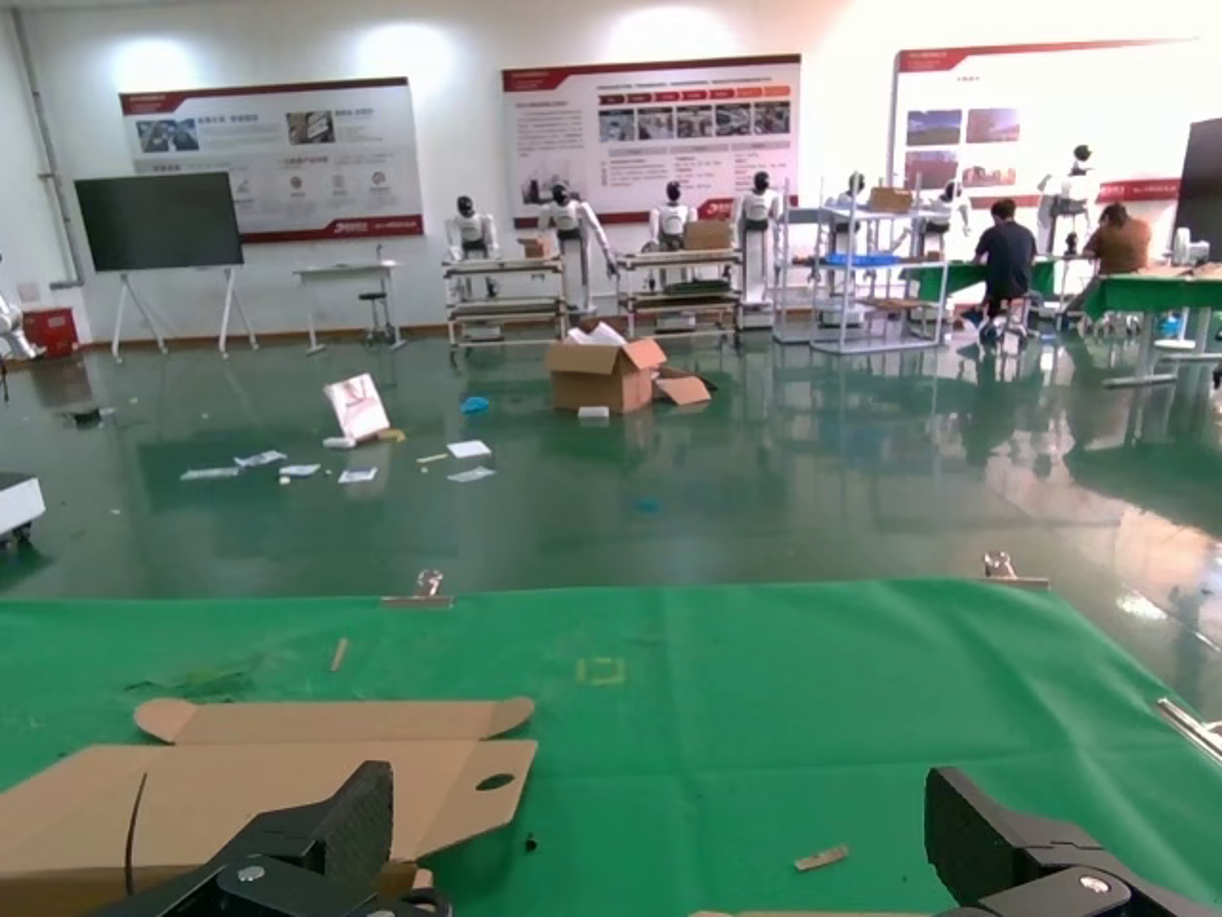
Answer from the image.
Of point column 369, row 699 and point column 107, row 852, point column 107, row 852 is higher.
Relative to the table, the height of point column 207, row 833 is 43 mm.
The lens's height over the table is 358 mm.
